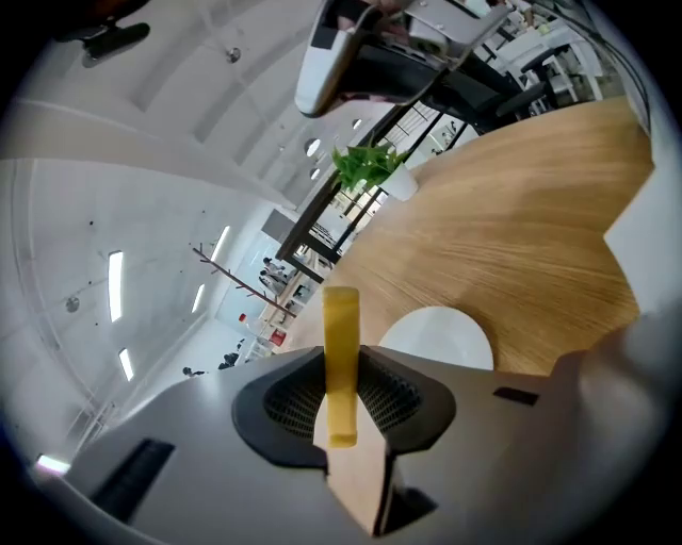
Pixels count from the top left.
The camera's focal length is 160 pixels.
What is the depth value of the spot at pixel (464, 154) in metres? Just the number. 0.326
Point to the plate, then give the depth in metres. (439, 339), 0.169m
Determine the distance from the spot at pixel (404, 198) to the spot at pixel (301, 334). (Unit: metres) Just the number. 0.610
